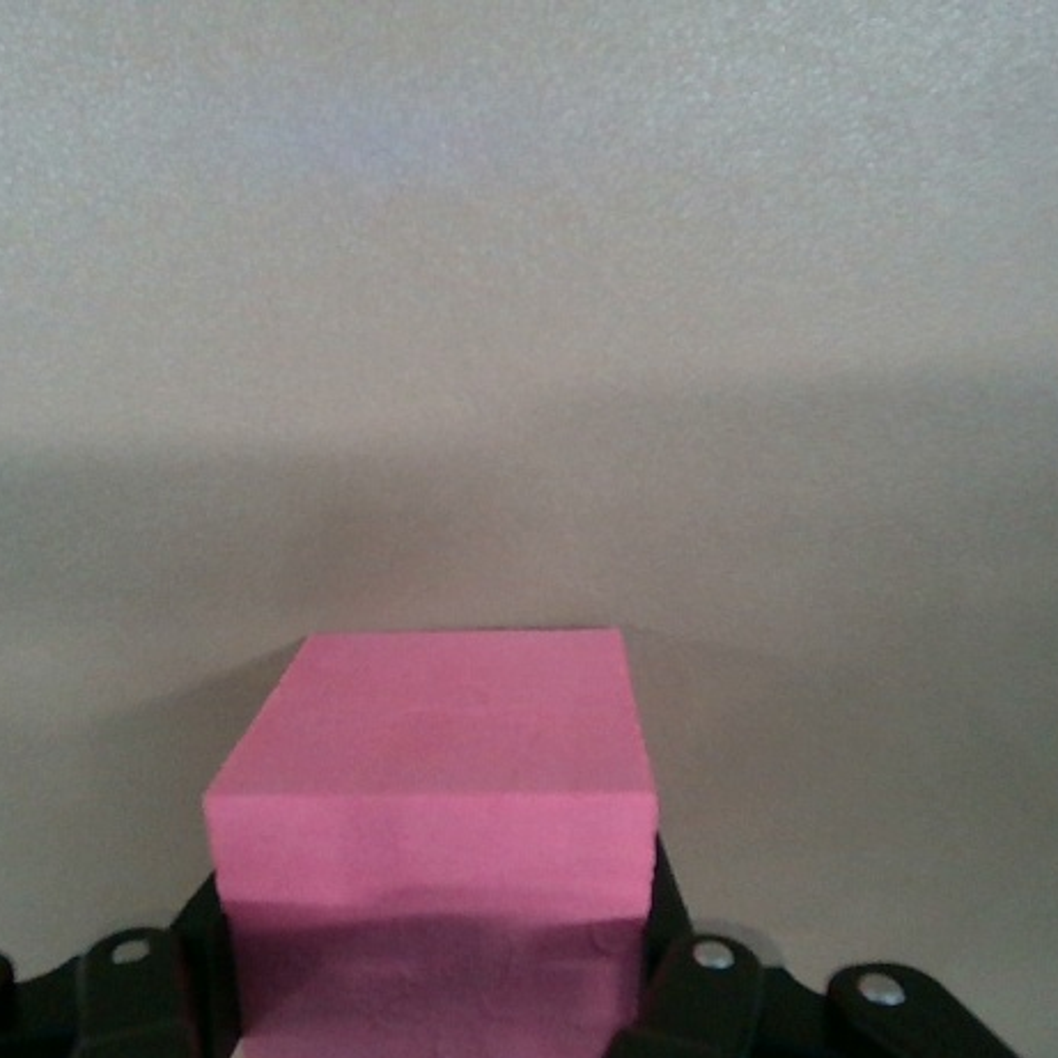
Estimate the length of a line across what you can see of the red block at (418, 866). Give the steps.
Actual size ~ 5.7 cm
Endpoints: (216, 866), (652, 866)
Size in the image = 652 - 216 = 436 px
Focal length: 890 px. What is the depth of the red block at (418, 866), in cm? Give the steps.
Distance from the camera = focal length * actual size / size in the image = 890 * 5.7 / 436 = 11.6 cm
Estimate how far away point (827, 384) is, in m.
0.16
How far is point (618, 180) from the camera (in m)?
0.14
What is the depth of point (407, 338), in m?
0.15
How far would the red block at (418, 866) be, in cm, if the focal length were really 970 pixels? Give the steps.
Distance from the camera = focal length * actual size / size in the image = 970 * 5.7 / 436 = 12.7 cm
